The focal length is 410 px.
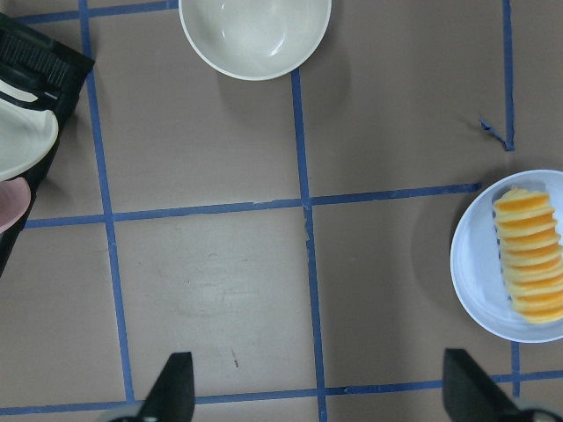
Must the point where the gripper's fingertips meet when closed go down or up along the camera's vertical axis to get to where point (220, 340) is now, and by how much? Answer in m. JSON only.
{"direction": "down", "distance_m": 0.102}

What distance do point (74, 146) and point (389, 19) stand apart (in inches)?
15.62

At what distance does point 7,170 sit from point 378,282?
0.412 m

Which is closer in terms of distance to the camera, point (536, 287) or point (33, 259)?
point (536, 287)

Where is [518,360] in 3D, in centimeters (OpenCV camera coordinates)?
(29.1, 18.4, 50.4)

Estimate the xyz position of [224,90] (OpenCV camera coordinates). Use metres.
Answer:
(-0.069, -0.144, 0.477)

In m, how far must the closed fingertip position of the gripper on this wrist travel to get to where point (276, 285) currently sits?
0.342

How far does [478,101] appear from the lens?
0.472m

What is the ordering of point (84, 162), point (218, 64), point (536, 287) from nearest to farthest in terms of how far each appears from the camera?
1. point (218, 64)
2. point (536, 287)
3. point (84, 162)

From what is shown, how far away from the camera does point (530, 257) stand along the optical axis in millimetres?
448

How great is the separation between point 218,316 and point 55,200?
9.54 inches

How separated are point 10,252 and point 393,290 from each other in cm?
47.2

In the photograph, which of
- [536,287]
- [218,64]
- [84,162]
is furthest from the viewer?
[84,162]

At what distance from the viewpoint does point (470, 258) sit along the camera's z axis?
0.486m

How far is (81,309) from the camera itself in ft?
1.665

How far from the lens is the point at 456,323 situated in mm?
501

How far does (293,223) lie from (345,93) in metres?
0.164

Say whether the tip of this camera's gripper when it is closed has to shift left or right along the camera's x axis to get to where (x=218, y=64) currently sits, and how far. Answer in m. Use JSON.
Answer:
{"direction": "left", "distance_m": 0.079}

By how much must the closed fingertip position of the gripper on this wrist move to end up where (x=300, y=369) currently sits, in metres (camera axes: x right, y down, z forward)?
(0.008, 0.139, 0.350)

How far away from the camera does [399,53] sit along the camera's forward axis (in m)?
0.468

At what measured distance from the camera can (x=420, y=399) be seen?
510 mm

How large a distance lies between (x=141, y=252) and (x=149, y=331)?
0.330 ft

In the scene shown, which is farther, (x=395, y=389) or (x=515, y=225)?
(x=395, y=389)

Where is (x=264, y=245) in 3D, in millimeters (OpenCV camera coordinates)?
(-24, 40, 495)

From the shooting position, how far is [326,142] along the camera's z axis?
1.578 ft

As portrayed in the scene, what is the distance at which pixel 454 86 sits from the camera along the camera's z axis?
1.546 ft

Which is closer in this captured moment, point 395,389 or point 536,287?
point 536,287
